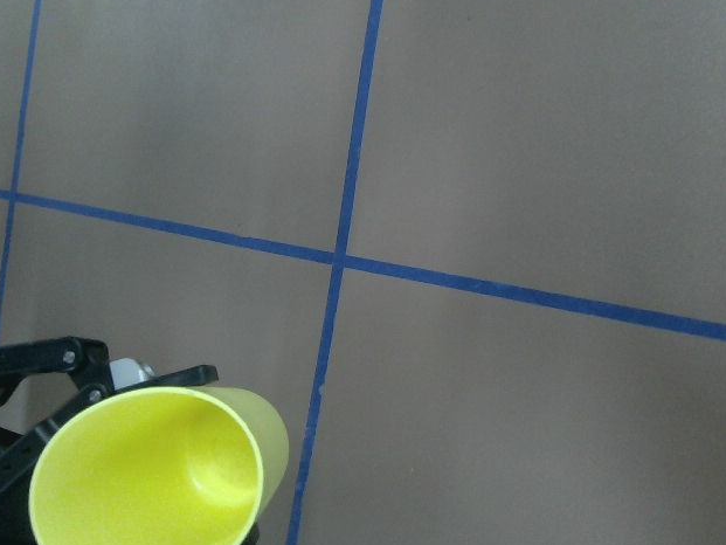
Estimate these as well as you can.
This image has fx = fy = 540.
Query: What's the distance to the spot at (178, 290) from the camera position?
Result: That's 0.484 meters.
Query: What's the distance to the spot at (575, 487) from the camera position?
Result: That's 0.349 meters.
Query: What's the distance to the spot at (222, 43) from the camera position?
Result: That's 0.466 meters.
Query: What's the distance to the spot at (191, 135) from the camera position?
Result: That's 0.479 meters.
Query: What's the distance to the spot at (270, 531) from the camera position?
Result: That's 0.443 meters.
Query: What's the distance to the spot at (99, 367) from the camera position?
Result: That's 0.228 meters.
